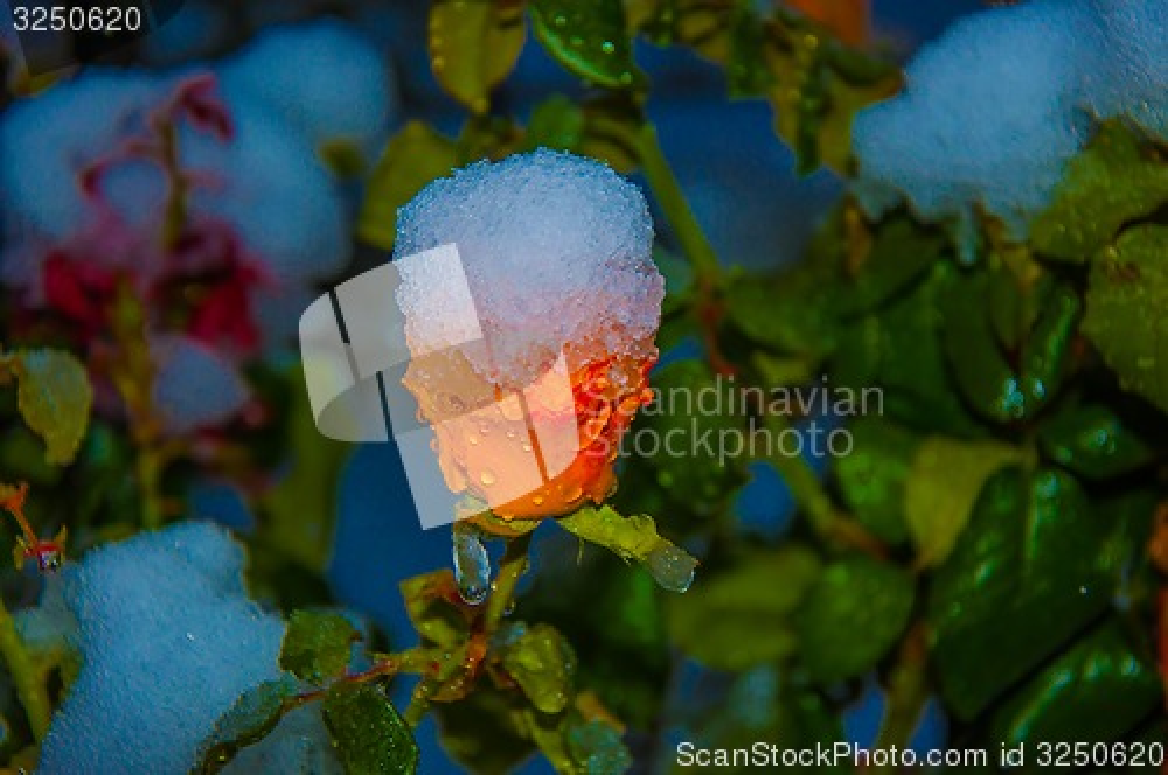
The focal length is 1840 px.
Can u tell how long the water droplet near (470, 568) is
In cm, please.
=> 1.2 centimeters.
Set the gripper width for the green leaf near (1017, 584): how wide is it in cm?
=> 2.7 centimeters.
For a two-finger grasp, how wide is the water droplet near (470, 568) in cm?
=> 0.6 centimeters.
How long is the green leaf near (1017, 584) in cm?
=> 4.7 centimeters.
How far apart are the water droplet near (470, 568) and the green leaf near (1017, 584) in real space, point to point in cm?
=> 10.3 centimeters.
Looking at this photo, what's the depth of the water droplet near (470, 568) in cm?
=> 29.0 centimeters.
